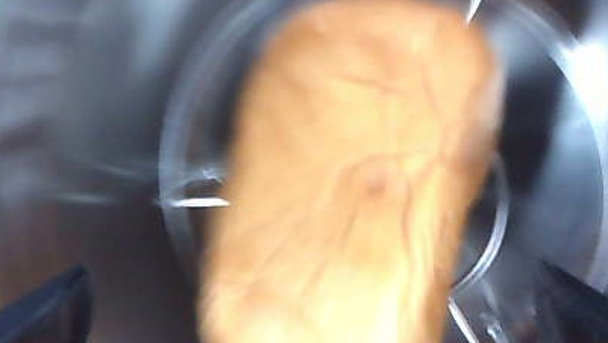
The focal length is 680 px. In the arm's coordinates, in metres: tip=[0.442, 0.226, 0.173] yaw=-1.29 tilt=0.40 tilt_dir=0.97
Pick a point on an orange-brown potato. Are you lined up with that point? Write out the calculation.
Orange-brown potato: at (346, 232)
Going straight down, the gripper lands at: (336, 265)
Error right in the image ≈ 0.002 m
Error up in the image ≈ 0.006 m
Image right, in the arm's axes = (cos(yaw), sin(yaw)) = (cos(-1.29), sin(-1.29)) = (0.277, -0.961)
Image up, in the arm's axes = (-sin(yaw), cos(yaw)) = (0.961, 0.277)
Move = error right × image right + error up × image up = 0.002 × (0.277, -0.961) + 0.006 × (0.961, 0.277) = (0.006, 0.000) m
Goal = tip + move = (0.442, 0.226) + (0.006, 0.000) = (0.448, 0.226) m
Length of the move = √(0.006² + 0.000²) = 0.006 m
Lined up (within 0.02 m)? 0.006 < 0.02, so yes
